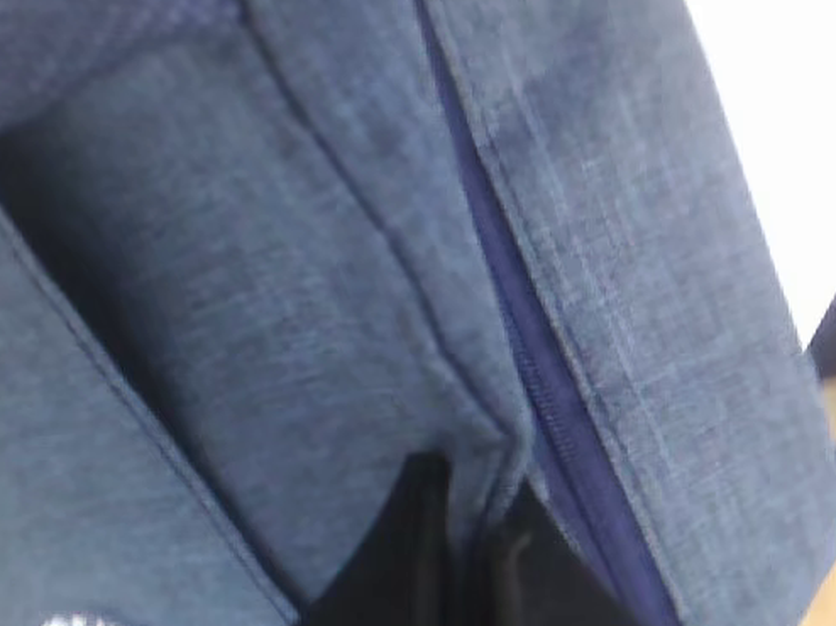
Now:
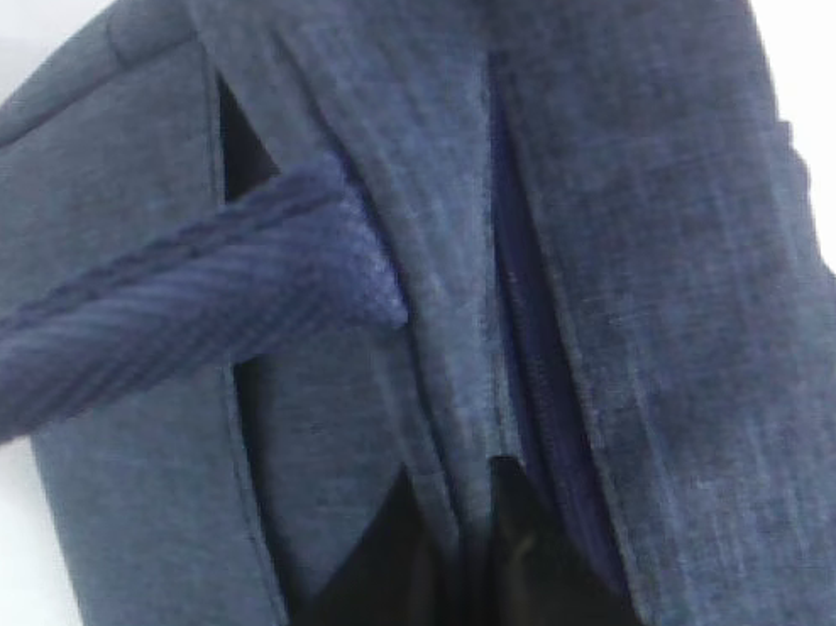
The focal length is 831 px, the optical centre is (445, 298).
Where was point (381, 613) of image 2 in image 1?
on the gripper
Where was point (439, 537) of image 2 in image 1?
on the gripper
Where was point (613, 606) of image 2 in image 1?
on the gripper
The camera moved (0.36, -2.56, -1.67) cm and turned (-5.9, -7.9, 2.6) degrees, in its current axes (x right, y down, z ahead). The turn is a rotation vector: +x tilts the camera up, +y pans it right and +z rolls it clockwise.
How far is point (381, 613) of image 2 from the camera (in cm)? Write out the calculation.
In image 1: it moves with the camera, so can't triangulate
Estimated depth ~ 7.8 cm
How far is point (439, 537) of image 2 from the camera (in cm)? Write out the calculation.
In image 1: it moves with the camera, so can't triangulate
Estimated depth ~ 9.6 cm
